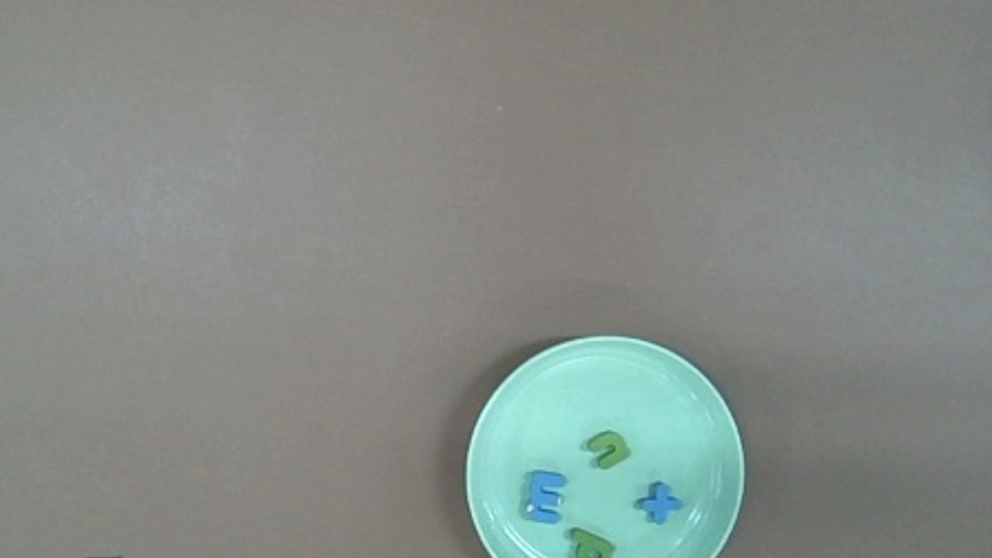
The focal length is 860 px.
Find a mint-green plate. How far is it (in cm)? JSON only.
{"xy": [660, 499], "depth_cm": 62.6}
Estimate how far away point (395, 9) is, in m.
0.632
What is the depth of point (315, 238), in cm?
63.3
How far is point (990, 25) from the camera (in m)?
0.643
